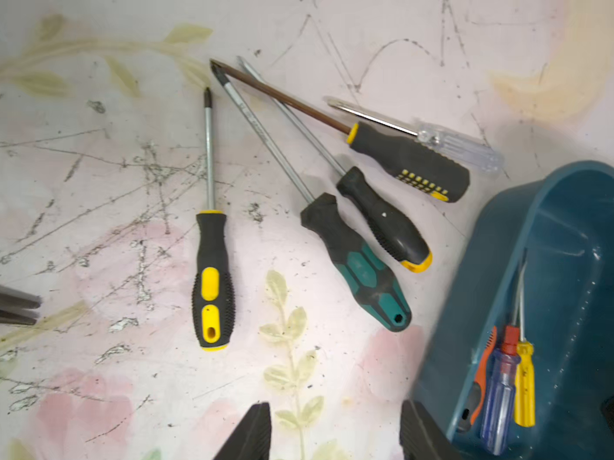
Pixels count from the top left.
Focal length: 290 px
**If you want to line up with the screwdriver at pixel [371, 281], is it a left or a right move?**
right

**How much space is there between your fingertips and the teal storage box at pixel [606, 239]? Roughly is fine.**
286 mm

**Depth of the screwdriver at pixel [371, 281] from the viewer? Roughly is fine.**
196 mm

